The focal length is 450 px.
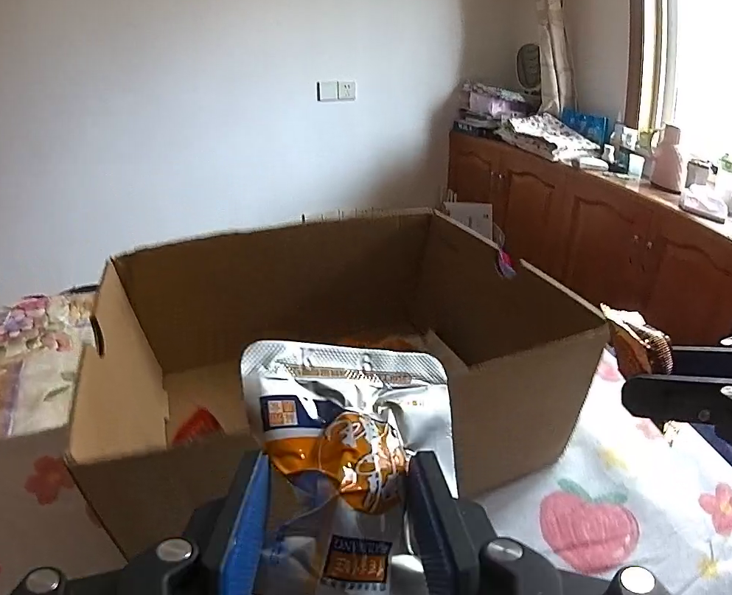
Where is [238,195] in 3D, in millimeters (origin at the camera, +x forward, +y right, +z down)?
(1876, -544, -452)

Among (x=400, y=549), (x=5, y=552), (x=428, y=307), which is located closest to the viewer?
(x=400, y=549)

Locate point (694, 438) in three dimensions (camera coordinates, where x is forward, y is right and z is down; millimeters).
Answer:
(324, 308, 119)

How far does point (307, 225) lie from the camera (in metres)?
0.395

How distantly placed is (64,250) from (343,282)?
68.95 inches

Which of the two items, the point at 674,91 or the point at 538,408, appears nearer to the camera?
the point at 538,408

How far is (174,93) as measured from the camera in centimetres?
156.6

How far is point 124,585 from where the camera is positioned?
0.191ft

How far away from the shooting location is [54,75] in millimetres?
1302

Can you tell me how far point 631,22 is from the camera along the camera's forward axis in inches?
54.61

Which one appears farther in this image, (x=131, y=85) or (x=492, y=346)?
(x=131, y=85)

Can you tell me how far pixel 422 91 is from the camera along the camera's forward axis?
198.6 cm

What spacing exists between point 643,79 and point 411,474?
201.4 cm

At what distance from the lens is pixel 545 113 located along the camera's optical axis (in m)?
1.789

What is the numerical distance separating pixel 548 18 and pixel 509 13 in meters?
0.425

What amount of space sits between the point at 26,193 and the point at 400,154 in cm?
169.1

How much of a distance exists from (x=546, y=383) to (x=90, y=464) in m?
0.236

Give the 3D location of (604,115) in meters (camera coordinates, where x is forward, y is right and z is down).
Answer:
(1.683, 1.048, -0.823)

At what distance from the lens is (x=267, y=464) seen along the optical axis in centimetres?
11.2

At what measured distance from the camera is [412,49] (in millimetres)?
1871

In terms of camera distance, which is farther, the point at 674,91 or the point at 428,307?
the point at 674,91

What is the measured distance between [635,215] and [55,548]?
1594mm

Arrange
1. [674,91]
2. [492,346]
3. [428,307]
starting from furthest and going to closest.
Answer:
[674,91]
[428,307]
[492,346]
